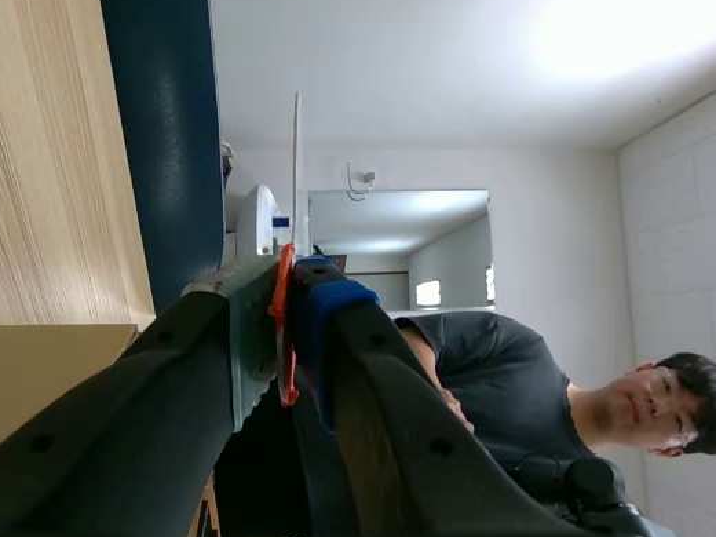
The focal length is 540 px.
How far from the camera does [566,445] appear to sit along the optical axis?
1.122m

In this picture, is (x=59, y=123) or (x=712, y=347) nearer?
(x=59, y=123)

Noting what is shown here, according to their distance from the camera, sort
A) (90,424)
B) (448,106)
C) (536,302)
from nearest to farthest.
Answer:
(90,424) → (448,106) → (536,302)

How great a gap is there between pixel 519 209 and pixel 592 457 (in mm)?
1957

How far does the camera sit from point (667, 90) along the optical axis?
85.52 inches

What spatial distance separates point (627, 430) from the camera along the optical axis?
1.059m

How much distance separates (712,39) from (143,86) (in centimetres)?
197.6

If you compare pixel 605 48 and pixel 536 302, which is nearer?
pixel 605 48

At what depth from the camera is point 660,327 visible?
2.566 meters

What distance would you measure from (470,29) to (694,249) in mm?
1400

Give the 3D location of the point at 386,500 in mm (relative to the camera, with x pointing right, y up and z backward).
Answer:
(4, -29, -68)

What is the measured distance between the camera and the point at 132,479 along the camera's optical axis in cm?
6.8

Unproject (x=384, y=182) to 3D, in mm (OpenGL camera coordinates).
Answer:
(138, 451, -2828)

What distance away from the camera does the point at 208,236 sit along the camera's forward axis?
2.057 ft

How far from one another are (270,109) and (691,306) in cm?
202.1

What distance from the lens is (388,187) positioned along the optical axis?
2.818 m

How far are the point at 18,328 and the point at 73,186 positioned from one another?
0.205m

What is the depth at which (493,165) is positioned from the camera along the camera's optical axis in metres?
2.841

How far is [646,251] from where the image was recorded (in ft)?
8.690

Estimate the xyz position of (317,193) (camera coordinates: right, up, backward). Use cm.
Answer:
(-21.4, 39.3, -281.8)

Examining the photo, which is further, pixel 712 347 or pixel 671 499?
pixel 671 499

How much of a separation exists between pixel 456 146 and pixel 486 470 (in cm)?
287.8

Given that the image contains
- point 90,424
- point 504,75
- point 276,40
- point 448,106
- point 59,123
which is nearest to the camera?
point 90,424
